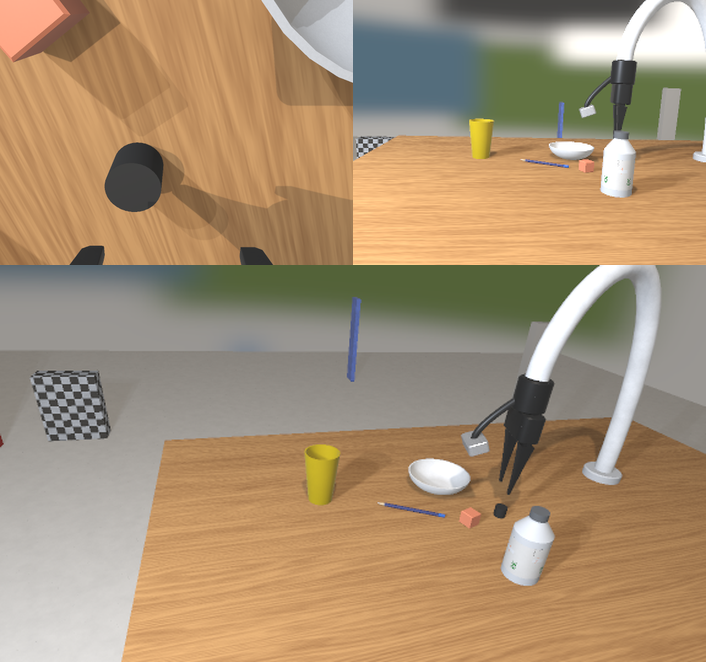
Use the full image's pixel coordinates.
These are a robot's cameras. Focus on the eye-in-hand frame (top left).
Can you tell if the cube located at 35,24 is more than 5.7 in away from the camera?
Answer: No
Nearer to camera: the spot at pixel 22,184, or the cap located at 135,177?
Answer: The cap located at 135,177
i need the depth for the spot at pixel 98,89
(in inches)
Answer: 5.8 in
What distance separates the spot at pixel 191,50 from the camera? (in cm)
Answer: 14.0 cm
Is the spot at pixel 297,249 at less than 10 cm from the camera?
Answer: No
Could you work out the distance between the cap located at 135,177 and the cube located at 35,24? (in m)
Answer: 0.071 m
